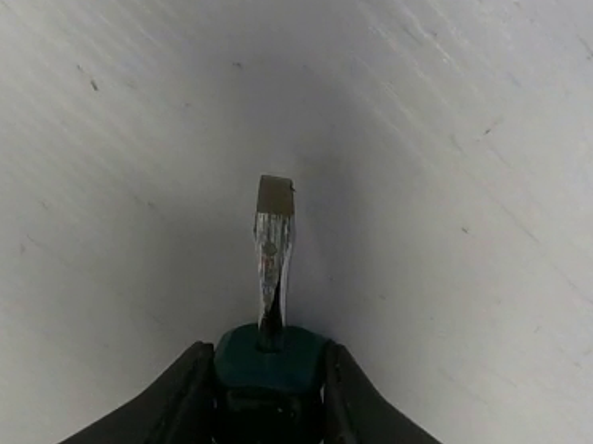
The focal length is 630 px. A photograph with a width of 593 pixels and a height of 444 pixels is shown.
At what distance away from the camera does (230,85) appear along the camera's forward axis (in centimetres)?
11.9

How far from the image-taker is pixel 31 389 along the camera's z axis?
164 millimetres

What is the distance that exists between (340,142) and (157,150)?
0.120 ft

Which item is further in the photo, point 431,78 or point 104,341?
point 104,341

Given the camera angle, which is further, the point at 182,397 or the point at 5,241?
the point at 5,241

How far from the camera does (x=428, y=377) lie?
0.147m

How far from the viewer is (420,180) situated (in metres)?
0.123

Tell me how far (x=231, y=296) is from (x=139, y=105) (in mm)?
46

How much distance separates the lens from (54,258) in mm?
142

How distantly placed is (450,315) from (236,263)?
4.9 cm

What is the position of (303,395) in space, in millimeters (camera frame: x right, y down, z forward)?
(1, 35, 123)

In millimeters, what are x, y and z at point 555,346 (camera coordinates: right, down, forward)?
(58, 28, 138)

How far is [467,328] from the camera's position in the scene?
13.9cm

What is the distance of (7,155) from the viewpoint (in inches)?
5.16

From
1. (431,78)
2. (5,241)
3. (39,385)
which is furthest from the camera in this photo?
(39,385)

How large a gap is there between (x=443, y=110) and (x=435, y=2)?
1.9 centimetres

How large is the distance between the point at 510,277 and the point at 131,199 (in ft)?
0.268

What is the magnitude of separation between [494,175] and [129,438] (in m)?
0.081

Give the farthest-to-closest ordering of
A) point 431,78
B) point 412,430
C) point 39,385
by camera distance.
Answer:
point 39,385
point 431,78
point 412,430

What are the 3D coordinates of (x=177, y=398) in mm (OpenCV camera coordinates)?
(-21, 31, 106)

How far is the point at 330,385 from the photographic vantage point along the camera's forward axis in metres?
0.117

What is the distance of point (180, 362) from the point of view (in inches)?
5.03

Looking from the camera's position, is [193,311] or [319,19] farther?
[193,311]
